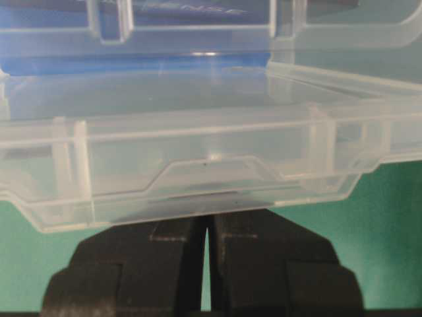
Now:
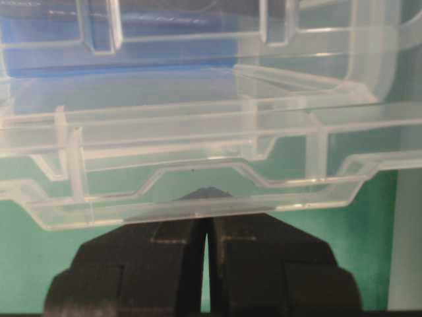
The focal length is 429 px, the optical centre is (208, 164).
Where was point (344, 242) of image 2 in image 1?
[381, 264]
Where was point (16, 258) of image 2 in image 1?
[10, 281]
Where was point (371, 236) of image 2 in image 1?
[411, 259]
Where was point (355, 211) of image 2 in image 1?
[395, 231]
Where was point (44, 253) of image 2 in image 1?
[42, 275]
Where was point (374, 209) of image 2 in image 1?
[415, 229]
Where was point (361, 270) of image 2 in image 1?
[398, 296]
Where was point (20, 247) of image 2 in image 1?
[15, 269]
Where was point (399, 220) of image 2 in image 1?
out of view
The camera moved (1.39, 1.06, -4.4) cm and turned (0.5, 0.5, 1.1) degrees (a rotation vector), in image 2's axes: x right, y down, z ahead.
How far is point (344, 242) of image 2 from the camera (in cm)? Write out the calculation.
Match in image 1: (381, 264)
Lens distortion: small
Without the rotation = (381, 264) rotated by (-0.5, -0.5, -1.1) degrees = (379, 264)
Parallax in x = 379 − 344 = 35 px
Pixels from centre = 379 − 208 = 171 px
Depth = (focal length × move right − pixels from centre × move ahead) / parallax = (429 × 1.39 − 171 × (-4.4)) / 35 = (596.31 − (-752.4)) / 35 = 1348.71 / 35 = 38.5 cm
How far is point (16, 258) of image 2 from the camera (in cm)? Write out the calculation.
Match in image 1: (10, 281)
Lens distortion: small
Without the rotation = (10, 281) rotated by (-0.5, -0.5, -1.1) degrees = (7, 289)
Parallax in y = 289 − 258 = 31 px
Pixels from centre = 289 − 164 = 125 px
Depth = (focal length × move down − pixels from centre × move ahead) / parallax = (429 × 1.06 − 125 × (-4.4)) / 31 = (454.74 − (-550)) / 31 = 1004.74 / 31 = 32.4 cm
